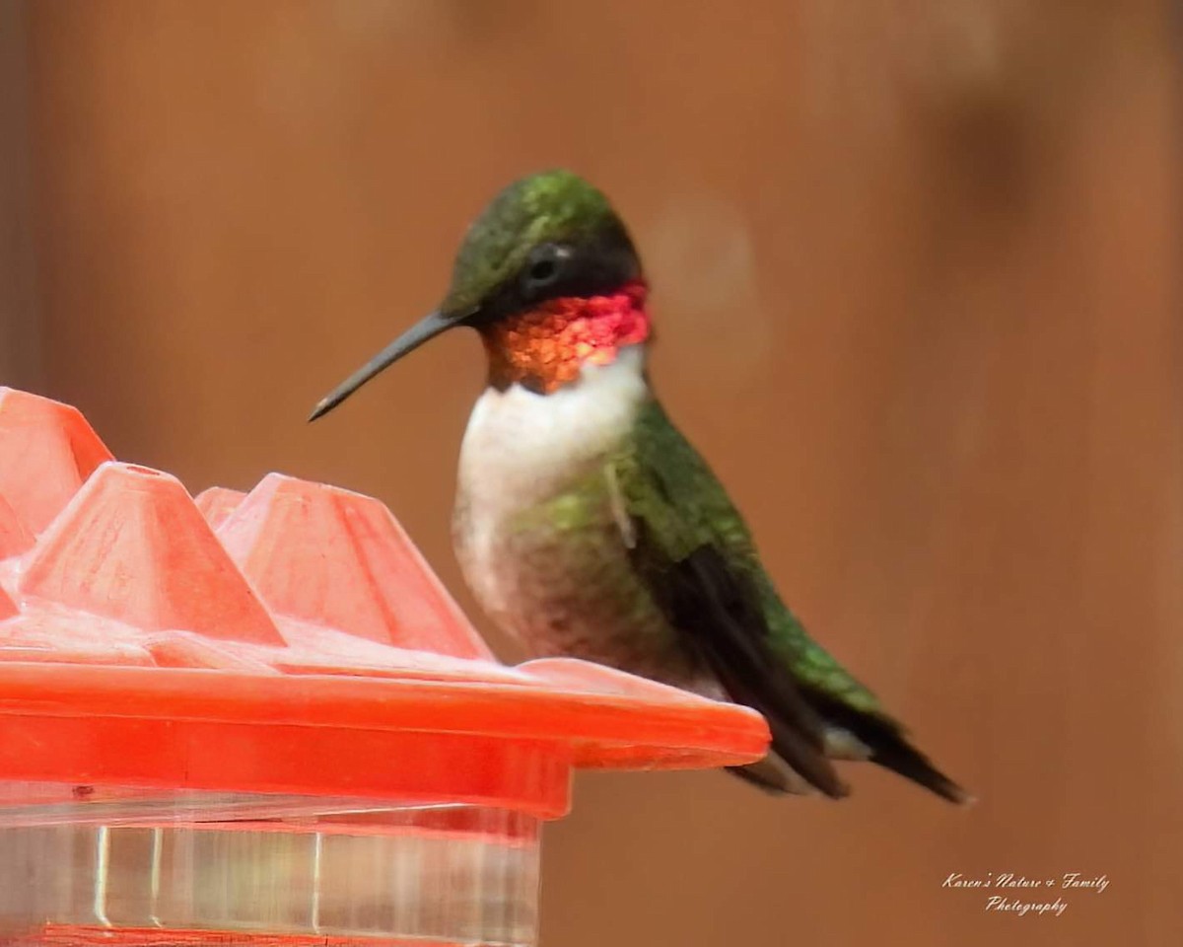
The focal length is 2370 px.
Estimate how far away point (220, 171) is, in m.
0.31
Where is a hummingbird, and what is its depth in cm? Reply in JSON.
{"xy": [621, 497], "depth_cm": 22.5}
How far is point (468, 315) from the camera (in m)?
0.23
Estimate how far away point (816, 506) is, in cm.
30.3
